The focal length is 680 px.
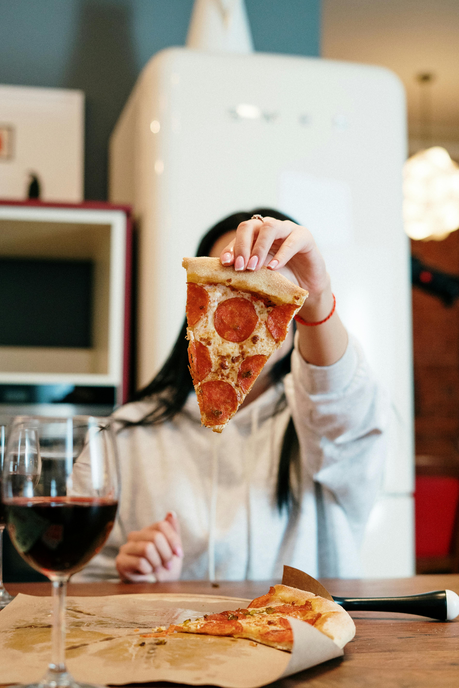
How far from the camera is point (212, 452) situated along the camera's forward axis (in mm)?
1453

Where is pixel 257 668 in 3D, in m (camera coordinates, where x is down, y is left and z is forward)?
(0.27, -0.02, 0.55)

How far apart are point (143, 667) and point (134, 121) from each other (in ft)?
6.10

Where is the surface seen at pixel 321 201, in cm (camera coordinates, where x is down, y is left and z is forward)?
(-42, -27, 200)

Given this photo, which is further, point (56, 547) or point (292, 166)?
point (292, 166)

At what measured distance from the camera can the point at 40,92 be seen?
238 cm

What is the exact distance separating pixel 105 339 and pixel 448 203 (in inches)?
94.2

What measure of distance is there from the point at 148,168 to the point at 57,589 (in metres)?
1.63

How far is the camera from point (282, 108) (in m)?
2.01

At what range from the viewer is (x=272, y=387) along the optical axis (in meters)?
1.46

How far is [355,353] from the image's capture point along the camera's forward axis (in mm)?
1147

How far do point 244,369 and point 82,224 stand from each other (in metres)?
1.32

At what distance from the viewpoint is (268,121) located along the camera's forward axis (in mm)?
1996

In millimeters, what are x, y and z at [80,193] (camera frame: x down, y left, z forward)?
(-536, 529, 2406)

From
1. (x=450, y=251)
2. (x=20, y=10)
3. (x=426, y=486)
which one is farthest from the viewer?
(x=450, y=251)

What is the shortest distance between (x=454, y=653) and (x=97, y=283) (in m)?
1.83

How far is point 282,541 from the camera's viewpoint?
1.36 metres

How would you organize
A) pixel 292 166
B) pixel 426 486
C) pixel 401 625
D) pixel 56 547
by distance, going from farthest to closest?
1. pixel 426 486
2. pixel 292 166
3. pixel 401 625
4. pixel 56 547

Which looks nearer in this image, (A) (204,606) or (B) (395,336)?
(A) (204,606)

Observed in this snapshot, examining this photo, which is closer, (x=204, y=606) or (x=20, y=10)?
(x=204, y=606)

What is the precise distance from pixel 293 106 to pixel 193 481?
1189 millimetres

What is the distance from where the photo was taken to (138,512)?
1.44m

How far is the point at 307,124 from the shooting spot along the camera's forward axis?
2020mm
